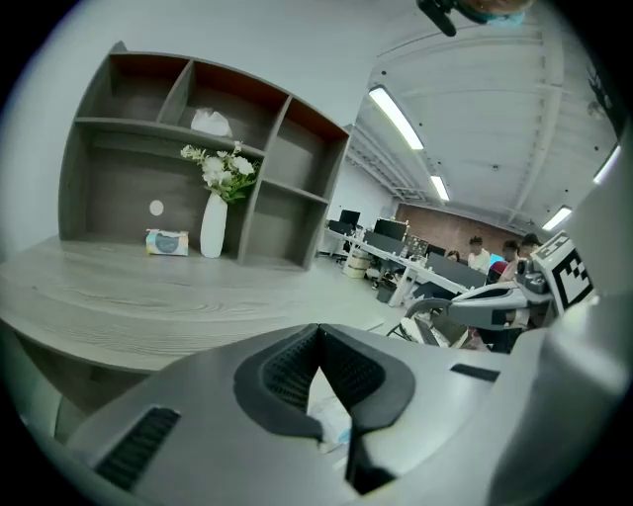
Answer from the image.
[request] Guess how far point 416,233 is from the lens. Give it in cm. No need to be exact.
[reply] 415 centimetres
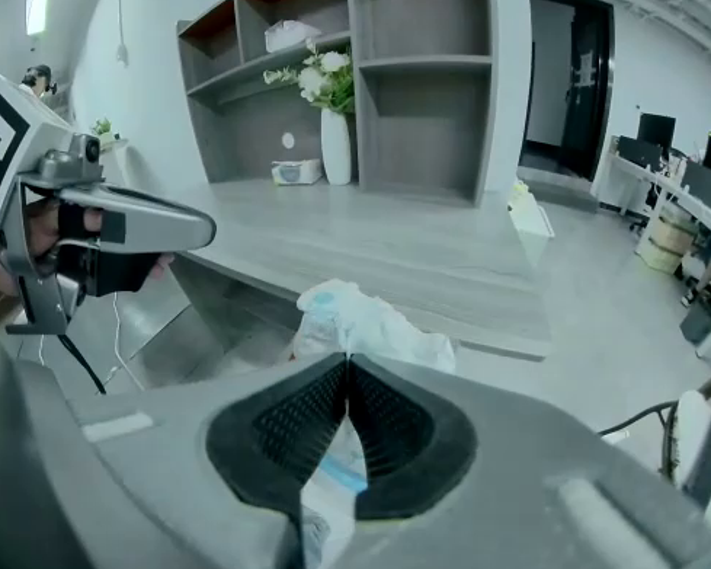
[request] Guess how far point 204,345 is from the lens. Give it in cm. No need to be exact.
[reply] 90 centimetres
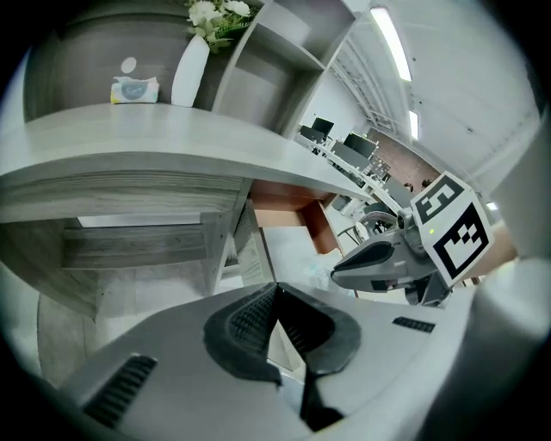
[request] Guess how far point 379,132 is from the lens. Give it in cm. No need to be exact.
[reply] 316 centimetres
